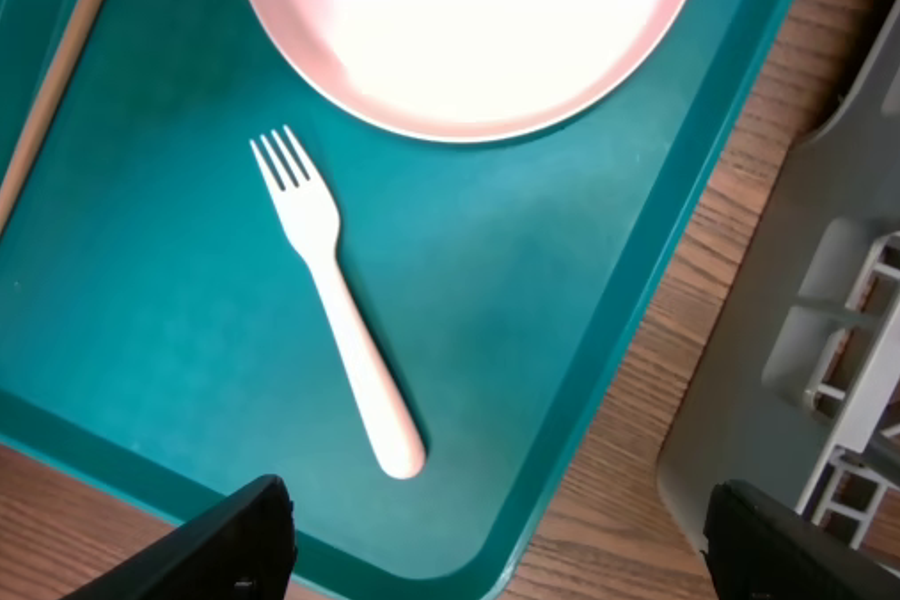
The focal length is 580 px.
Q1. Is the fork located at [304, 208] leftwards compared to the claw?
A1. yes

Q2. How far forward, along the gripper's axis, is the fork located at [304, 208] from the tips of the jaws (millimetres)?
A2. 169 mm

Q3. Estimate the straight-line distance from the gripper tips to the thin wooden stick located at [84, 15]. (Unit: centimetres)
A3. 28.7 cm

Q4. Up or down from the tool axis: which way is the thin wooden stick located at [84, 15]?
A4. up

